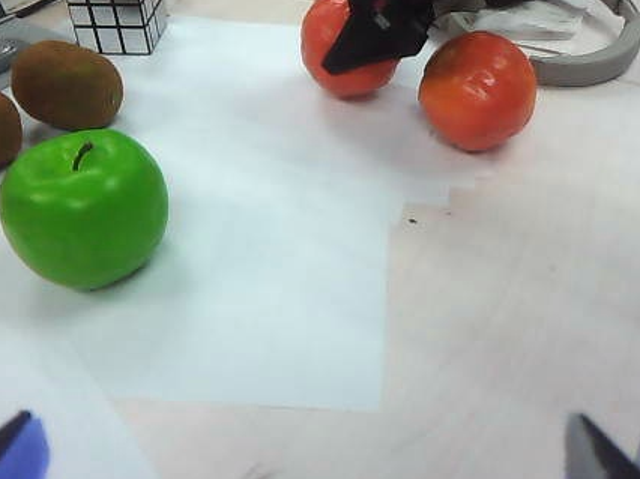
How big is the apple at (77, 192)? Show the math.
Real size ≈ 8.0 cm
Edges: (51, 139), (120, 278)
Apparent size = √((120 − 51)² + (278 − 139)²) = 155 px
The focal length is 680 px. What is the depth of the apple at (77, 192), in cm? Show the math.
Depth = focal length × real size / apparent size = 680 × 8.0 / 155 = 35.1 cm
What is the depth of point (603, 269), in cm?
38.2
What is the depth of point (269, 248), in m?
0.39
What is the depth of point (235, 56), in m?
0.56
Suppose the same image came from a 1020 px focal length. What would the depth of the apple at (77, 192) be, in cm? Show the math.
Depth = focal length × real size / apparent size = 1020 × 8.0 / 155 = 52.6 cm
